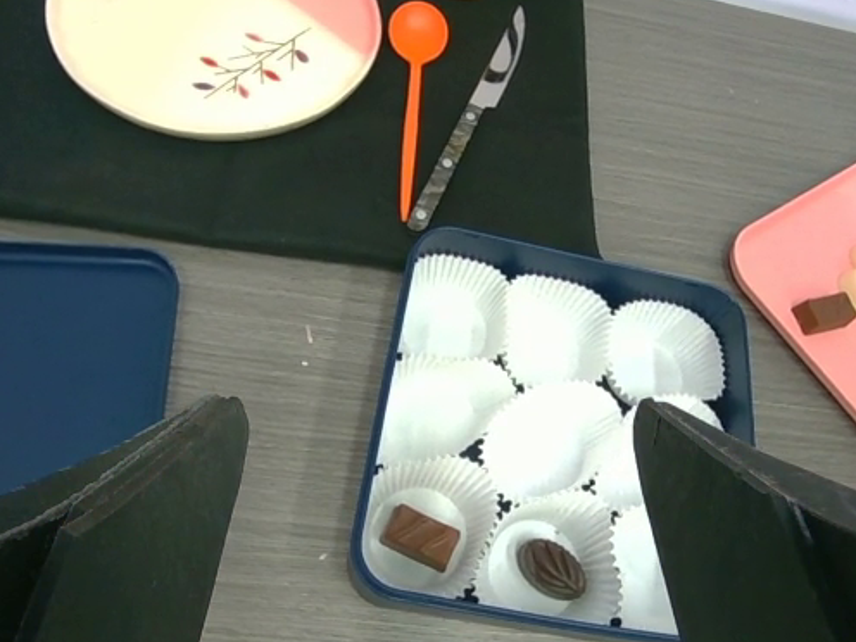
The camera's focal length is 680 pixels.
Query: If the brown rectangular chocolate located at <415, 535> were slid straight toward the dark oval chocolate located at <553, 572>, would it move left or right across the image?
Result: right
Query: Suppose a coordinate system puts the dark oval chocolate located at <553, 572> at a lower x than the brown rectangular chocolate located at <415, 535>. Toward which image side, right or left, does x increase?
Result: left
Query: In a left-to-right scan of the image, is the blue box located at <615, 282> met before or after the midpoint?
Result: after
